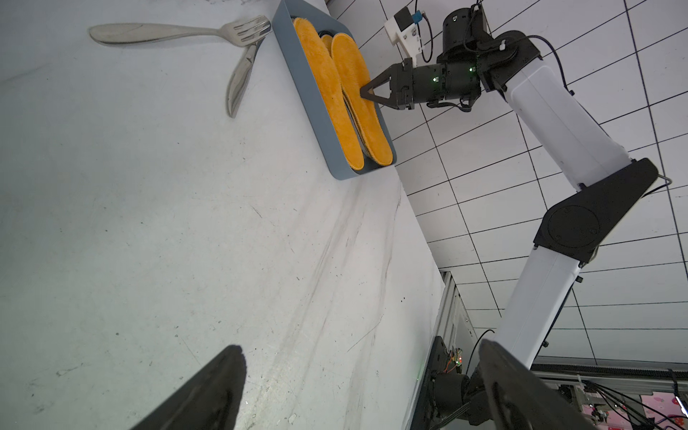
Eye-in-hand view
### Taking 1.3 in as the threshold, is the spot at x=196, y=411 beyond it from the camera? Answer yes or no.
Yes

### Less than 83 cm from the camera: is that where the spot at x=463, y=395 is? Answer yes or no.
Yes

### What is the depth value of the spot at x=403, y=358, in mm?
420 mm

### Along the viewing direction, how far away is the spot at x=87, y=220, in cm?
16.5 cm

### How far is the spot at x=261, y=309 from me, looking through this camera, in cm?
24.5 cm

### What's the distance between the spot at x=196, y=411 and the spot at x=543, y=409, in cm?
9.4 cm

